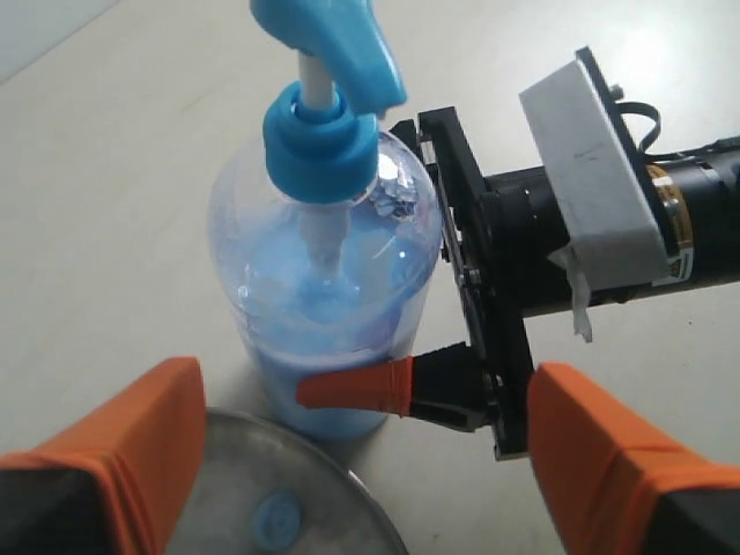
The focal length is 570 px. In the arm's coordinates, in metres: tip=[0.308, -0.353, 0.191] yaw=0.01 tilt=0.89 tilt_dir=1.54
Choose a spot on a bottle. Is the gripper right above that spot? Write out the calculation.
Bottle: pixel (289, 263)
Spot straight below the gripper: (348, 517)
Gap right in the image ≈ -0.023 m
Gap up in the image ≈ 0.046 m
Image right, in the arm's axes = (cos(yaw), sin(yaw)) = (cos(0.01), sin(0.01)) = (1.000, 0.010)
Image up, in the arm's axes = (-sin(yaw), cos(yaw)) = (-0.010, 1.000)
Move = gap right × image right + gap up × image up = -0.023 × (1.000, 0.010) + 0.046 × (-0.010, 1.000) = (-0.023, 0.046) m
Goal = tip + move = (0.308, -0.353) + (-0.023, 0.046) = (0.285, -0.307) m
Length of the move = √((-0.023)² + 0.046²) = 0.051 m
Lined up (within 0.02 m)? 0.051 ≥ 0.02, so no
